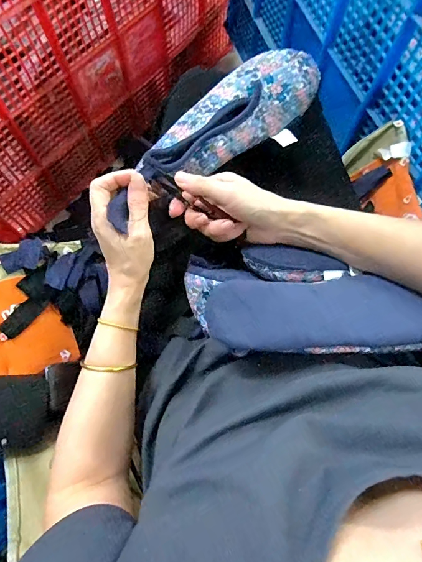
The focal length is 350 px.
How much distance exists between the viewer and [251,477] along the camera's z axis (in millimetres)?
208

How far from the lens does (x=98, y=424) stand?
355 millimetres

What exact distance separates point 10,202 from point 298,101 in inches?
28.00

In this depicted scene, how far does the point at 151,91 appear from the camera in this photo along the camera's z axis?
100.2 cm

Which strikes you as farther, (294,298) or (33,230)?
(33,230)

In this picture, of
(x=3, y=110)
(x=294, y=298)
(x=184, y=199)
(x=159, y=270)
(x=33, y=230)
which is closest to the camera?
(x=294, y=298)

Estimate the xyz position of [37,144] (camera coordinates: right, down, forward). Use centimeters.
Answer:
(-39.4, -31.0, 80.2)

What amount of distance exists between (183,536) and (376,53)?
66.0cm

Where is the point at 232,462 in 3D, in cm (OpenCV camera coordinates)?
(1.3, 11.3, 22.1)

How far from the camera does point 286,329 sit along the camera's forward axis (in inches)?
11.87

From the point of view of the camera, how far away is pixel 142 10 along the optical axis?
2.654 ft

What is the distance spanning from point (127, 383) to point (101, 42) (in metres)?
0.760

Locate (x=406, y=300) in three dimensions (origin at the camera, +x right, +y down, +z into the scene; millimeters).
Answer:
(195, 20, 353)

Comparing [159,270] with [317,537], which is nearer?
[317,537]

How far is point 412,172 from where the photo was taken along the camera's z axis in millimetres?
544

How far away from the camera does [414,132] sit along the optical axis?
523mm

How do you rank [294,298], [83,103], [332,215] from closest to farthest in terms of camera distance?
[294,298] < [332,215] < [83,103]

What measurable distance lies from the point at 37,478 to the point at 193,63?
1.115 meters

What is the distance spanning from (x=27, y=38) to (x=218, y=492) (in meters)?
0.792

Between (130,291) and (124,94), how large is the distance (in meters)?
0.756

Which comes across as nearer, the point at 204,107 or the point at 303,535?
the point at 303,535

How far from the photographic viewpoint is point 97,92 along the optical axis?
0.849 m

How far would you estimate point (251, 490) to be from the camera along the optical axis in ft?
0.663
